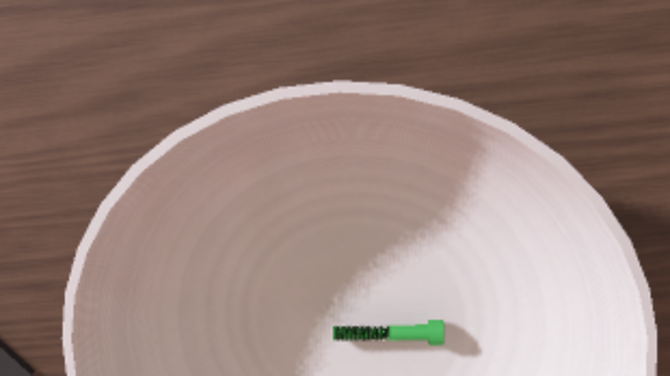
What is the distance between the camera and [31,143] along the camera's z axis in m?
0.248

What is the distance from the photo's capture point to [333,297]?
0.249 m

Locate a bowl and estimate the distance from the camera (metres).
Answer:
(362, 243), 0.242 metres

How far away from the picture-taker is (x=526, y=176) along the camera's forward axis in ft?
0.671

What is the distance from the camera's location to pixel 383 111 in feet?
0.659

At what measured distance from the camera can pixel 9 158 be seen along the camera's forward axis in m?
0.250

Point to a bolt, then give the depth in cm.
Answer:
(394, 333), 24.2 cm

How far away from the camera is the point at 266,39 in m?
0.230

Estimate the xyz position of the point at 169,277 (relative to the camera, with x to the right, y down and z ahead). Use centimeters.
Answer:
(-5.8, 3.2, 23.9)

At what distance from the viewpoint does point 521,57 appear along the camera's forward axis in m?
0.223

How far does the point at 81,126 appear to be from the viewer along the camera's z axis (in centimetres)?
24.4
